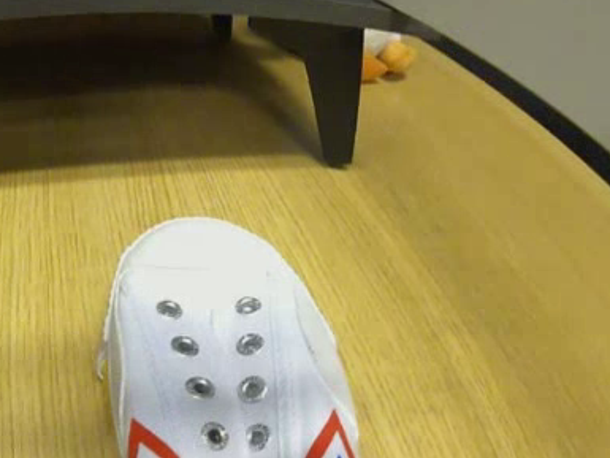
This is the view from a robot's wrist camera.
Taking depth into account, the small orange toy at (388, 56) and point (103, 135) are twelve inches apart.
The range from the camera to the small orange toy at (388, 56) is nineteen inches.
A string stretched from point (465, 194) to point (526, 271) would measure three inches.
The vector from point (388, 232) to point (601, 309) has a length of six inches.
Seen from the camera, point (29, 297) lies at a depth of seven inches.
